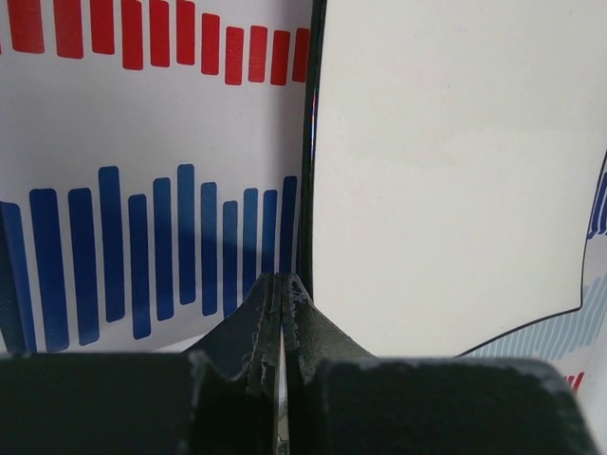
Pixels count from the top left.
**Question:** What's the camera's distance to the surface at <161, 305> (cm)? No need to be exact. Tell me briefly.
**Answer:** Roughly 13 cm.

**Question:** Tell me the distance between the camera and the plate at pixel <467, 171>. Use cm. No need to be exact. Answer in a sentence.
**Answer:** The depth is 19 cm.

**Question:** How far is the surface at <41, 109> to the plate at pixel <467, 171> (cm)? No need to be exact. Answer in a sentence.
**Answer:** I get 17 cm.

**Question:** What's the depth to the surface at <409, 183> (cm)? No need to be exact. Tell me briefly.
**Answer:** Around 17 cm.

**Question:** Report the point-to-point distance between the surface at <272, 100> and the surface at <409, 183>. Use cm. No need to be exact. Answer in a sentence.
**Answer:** It comes to 7 cm.

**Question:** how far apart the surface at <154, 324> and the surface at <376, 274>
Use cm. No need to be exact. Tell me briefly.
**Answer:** Approximately 9 cm.

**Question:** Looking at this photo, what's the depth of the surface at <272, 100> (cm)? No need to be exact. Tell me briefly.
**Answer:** About 14 cm.

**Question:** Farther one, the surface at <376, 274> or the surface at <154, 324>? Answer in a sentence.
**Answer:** The surface at <376, 274> is the farther one.

